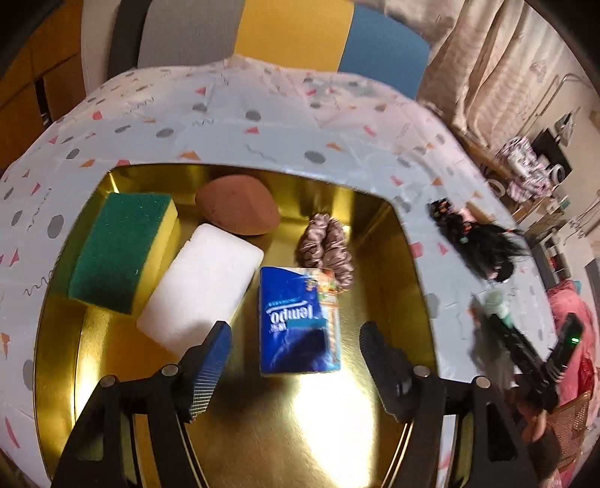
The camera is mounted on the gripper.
**Question:** i need the depth for the gold tin at pixel (394, 262)
**Answer:** 19.7 centimetres

**Question:** i need the depth for the point at (199, 431)
**Answer:** 12.0 centimetres

**Question:** i need the depth for the point at (116, 207)
**Answer:** 14.8 centimetres

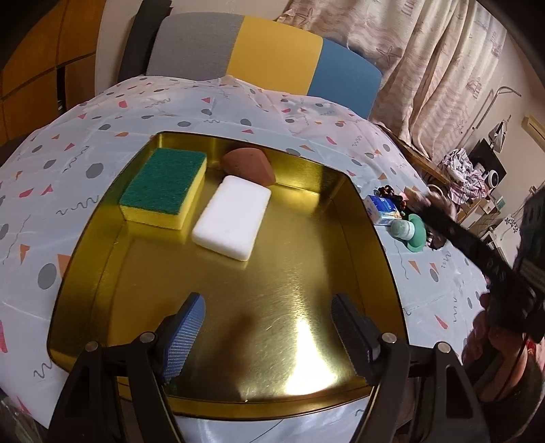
**Question:** i need the depth for the green-and-yellow sponge at pixel (164, 189)
**Answer:** 18.9 centimetres

**Question:** i need the depth for the brown wedge-shaped sponge at pixel (249, 165)
**Answer:** 24.0 centimetres

**Question:** i need the depth for the gold metal tray at pixel (341, 218)
**Answer:** 28.9 centimetres

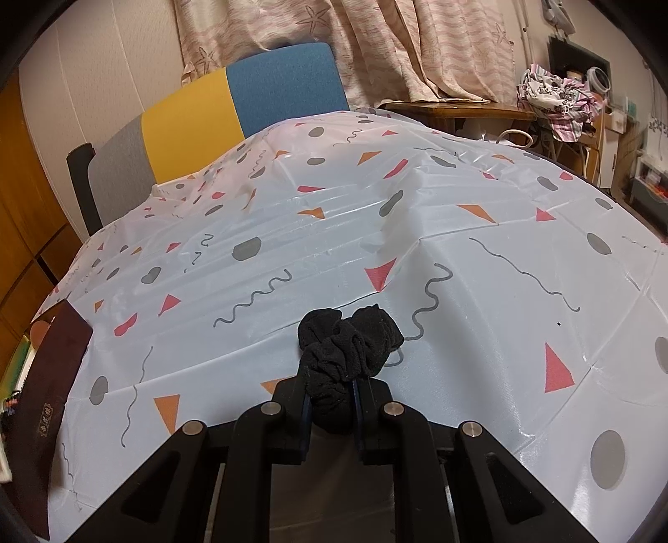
**Question:** i need the depth for the black sock at pixel (346, 355)
**Answer:** 9.4 centimetres

**Question:** i need the depth for the point at (291, 201)
**Answer:** 27.8 centimetres

**Question:** i need the depth for the point at (401, 389)
**Answer:** 11.0 centimetres

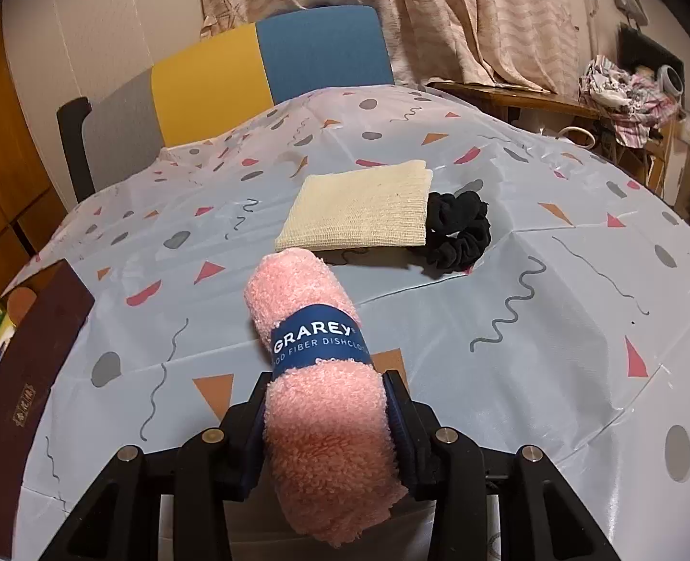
**Question:** i need the depth for the desk at pixel (548, 351)
**Answer:** 11.4 centimetres

**Question:** i need the depth for the point at (356, 178)
**Answer:** 21.2 centimetres

**Question:** i need the depth for the point at (181, 184)
**Answer:** 49.6 centimetres

